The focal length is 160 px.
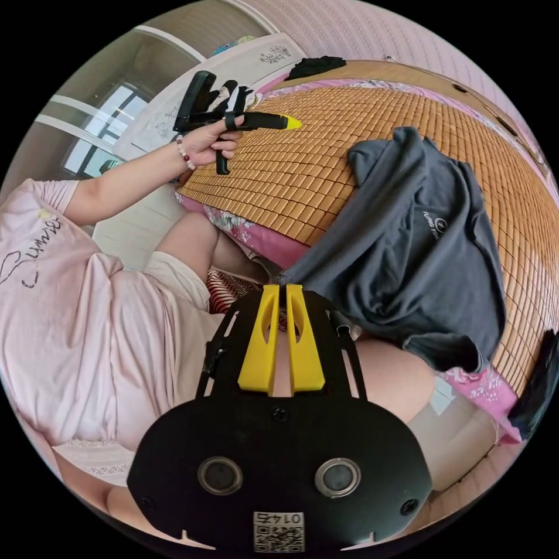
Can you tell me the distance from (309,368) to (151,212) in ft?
5.171

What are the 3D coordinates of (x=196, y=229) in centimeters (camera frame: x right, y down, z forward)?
(-28.5, -17.0, 50.7)

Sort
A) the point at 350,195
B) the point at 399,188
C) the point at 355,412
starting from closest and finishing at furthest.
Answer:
the point at 355,412, the point at 399,188, the point at 350,195

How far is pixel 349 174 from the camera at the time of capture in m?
0.306

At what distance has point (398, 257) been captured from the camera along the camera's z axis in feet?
0.710

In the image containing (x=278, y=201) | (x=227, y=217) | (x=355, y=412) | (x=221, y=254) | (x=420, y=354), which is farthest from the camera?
(x=221, y=254)

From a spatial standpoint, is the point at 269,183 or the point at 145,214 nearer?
the point at 269,183

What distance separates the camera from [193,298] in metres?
0.373

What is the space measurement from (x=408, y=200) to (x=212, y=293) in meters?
0.495

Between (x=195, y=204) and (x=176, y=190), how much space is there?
399 mm

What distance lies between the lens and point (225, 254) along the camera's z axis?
0.669 metres

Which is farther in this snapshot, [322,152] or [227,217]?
[227,217]

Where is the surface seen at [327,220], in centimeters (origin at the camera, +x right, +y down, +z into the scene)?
(9.4, -11.7, 30.6)

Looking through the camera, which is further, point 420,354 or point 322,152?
point 322,152

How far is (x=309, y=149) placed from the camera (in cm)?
38.0

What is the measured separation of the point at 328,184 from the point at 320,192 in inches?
1.12

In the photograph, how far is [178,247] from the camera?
1.408ft

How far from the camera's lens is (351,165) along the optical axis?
0.973ft

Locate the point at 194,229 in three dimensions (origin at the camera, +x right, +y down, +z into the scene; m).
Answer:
(-0.289, -0.172, 0.505)

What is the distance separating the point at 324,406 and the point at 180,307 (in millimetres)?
319

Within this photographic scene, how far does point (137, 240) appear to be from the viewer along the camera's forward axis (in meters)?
1.079

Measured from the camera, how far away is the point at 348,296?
246 millimetres
